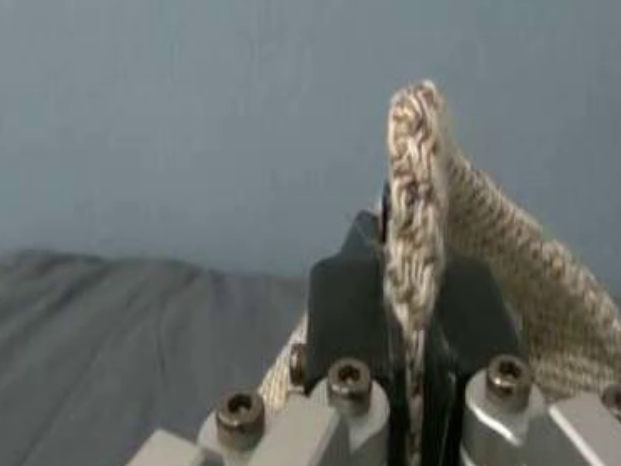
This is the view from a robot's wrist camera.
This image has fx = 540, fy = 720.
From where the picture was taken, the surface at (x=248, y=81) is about 53.4 cm away.
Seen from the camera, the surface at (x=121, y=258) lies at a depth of 62.2 cm.
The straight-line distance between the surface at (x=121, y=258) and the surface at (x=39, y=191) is 12.1 cm.
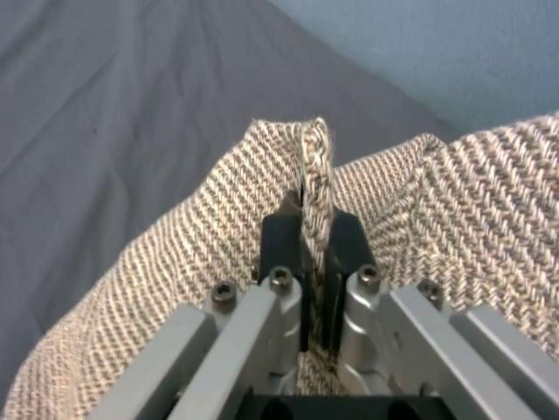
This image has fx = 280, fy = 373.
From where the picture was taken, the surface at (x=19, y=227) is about 22.6 cm away.
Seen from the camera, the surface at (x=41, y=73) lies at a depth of 27.0 cm.
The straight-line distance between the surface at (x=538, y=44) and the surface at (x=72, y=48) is 50.9 cm.
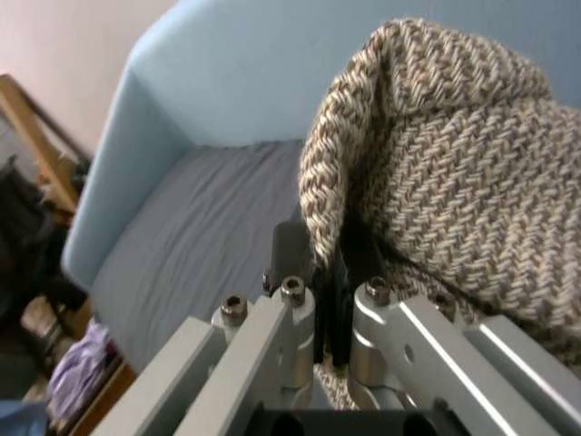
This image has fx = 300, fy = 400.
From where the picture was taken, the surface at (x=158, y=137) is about 131.4 cm away.
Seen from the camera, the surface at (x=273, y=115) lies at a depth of 91.6 cm.
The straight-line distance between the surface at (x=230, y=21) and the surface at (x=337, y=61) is 33.9 cm.
